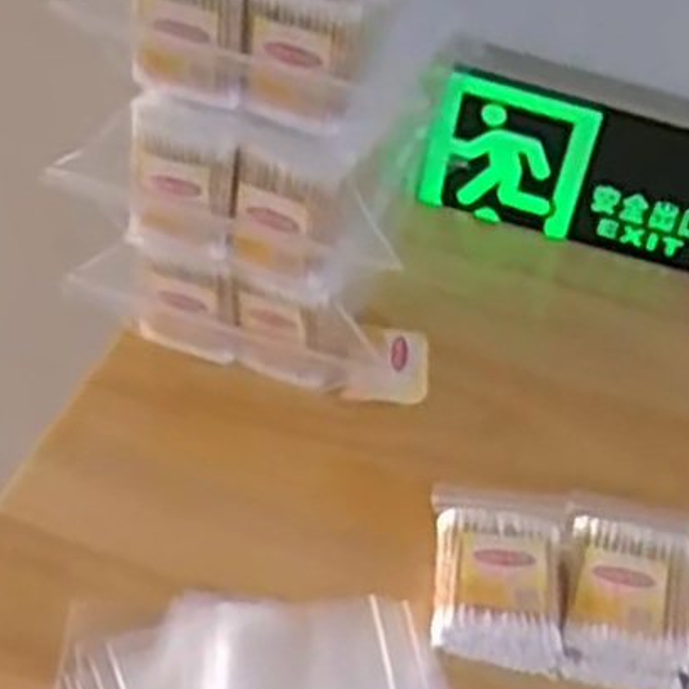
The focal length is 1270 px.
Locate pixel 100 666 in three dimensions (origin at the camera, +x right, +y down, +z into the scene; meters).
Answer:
(-0.109, 0.144, 0.561)

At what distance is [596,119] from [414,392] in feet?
0.664

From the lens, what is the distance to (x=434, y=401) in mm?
711

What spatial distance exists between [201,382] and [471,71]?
0.790 ft

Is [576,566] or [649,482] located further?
[649,482]

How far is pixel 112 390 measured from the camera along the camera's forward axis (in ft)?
2.285

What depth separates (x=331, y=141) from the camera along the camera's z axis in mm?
622

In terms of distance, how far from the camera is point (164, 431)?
0.684 meters

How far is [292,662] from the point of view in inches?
22.17

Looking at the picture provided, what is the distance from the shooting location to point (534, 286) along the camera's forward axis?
0.797 m

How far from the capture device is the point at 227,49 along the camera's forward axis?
0.605 metres

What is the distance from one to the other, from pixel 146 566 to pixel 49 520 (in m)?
0.057

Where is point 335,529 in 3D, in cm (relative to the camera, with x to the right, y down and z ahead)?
(-0.5, 9.4, 64.2)

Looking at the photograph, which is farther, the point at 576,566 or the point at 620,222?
the point at 620,222

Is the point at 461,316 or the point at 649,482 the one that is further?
the point at 461,316

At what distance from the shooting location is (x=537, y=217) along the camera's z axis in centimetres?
81.8

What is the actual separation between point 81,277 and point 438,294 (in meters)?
0.219

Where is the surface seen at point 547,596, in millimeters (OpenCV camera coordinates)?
(93, 115, 574)

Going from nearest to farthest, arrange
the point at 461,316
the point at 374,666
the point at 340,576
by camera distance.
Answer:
1. the point at 374,666
2. the point at 340,576
3. the point at 461,316

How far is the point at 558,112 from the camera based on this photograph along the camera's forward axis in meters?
0.767

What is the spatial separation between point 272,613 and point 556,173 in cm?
35.3

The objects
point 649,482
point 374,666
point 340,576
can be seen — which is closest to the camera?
point 374,666

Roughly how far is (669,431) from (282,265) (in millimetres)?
245
